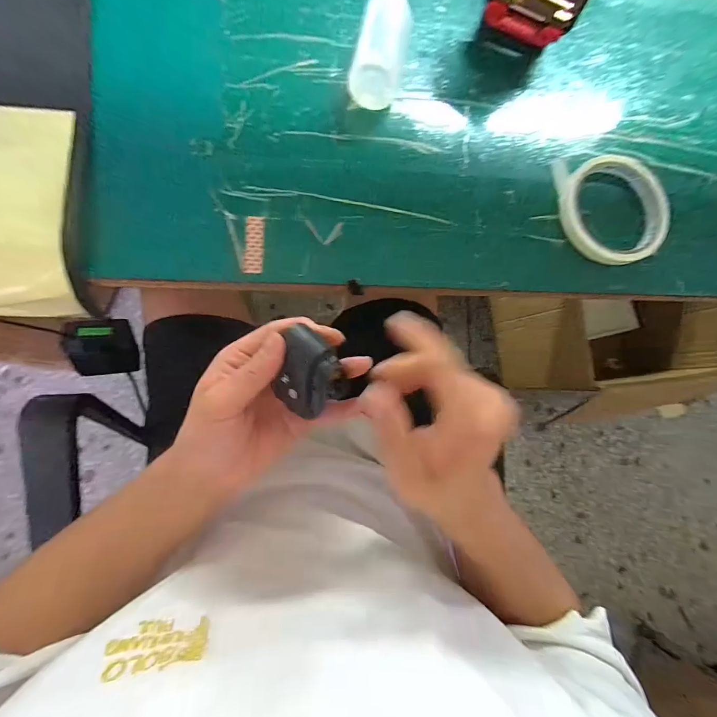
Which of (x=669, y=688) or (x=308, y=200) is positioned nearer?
(x=308, y=200)

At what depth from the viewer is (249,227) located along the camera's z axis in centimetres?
25.5

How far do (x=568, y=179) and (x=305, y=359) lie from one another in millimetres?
273

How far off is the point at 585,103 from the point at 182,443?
435 millimetres

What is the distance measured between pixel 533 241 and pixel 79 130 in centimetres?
36.1

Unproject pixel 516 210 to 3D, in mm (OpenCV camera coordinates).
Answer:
(134, -126, 286)

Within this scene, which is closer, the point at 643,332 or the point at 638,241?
the point at 638,241

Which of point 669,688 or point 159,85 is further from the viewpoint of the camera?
point 669,688

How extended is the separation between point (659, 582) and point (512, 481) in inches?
25.11

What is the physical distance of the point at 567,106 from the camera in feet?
0.977

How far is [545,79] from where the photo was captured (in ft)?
0.969

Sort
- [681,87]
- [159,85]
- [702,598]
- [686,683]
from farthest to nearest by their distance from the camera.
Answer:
[702,598] → [686,683] → [681,87] → [159,85]

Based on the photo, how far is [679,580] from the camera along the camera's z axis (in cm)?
109.8

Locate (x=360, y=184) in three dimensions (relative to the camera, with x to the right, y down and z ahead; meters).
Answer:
(0.002, -0.141, 0.272)

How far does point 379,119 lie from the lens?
276 mm

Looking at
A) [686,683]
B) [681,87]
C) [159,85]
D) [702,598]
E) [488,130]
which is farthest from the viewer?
[702,598]

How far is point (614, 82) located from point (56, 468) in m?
0.688

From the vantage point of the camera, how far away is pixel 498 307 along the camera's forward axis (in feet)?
2.833

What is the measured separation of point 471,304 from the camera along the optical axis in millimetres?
1040

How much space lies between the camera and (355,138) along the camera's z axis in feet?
0.893

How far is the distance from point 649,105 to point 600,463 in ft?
3.538

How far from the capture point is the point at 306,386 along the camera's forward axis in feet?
0.689

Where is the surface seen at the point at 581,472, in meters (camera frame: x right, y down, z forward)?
(0.712, 0.364, 1.069)
